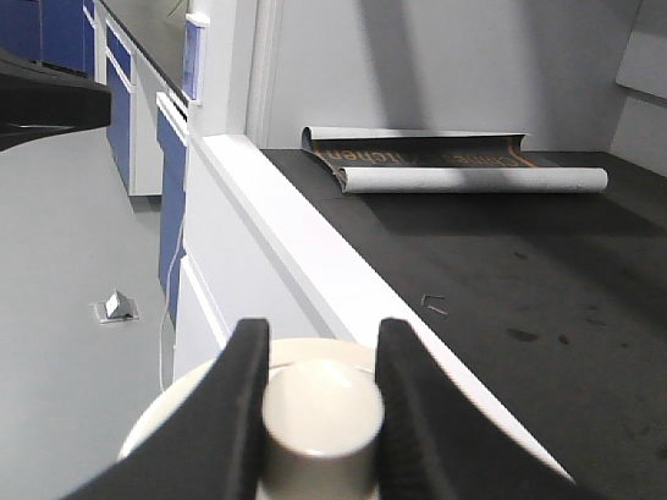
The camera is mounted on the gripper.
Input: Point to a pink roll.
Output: This image doesn't seem to have a pink roll in it.
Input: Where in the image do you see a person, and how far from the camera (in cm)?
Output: There isn't a person in this view.
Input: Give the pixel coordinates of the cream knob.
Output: 320,413
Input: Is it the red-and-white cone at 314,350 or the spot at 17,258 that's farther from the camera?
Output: This image doesn't seem to have a red-and-white cone in it.
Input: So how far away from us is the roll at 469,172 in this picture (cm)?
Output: 80.5 cm
